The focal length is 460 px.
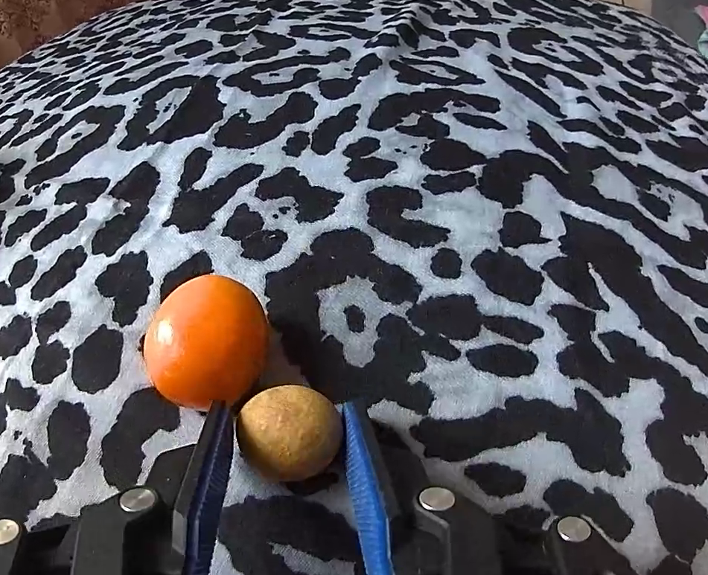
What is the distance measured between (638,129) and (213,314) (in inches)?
9.48

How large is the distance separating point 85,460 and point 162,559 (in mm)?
81

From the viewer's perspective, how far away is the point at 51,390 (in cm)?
13.8

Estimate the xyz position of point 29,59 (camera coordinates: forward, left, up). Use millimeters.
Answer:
(365, 346, 258)

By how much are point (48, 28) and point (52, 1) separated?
0.234 feet

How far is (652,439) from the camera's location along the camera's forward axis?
11.6 centimetres

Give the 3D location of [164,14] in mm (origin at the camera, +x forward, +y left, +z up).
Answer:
(383, 185, 286)

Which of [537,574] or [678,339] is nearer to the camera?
[537,574]

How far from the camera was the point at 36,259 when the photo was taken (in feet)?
0.590

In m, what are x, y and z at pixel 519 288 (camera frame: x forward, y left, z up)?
(0.154, -0.058, 0.000)

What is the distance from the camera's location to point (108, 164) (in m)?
0.220

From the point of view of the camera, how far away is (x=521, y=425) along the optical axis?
12.4 cm

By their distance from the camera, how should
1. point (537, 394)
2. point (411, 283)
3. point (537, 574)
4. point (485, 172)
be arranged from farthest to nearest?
point (485, 172)
point (411, 283)
point (537, 394)
point (537, 574)

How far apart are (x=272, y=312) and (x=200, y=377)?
0.044m

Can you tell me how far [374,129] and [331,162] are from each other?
3.1 centimetres

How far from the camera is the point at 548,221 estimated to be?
0.565ft

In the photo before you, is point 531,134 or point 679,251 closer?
point 679,251

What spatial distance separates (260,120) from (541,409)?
0.191m

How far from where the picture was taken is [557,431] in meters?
0.122

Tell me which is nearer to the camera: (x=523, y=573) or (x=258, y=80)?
(x=523, y=573)

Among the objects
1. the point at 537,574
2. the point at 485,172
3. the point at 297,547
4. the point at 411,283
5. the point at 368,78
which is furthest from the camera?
the point at 368,78

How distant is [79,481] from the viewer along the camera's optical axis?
0.118 m

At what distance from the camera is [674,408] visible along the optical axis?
121mm
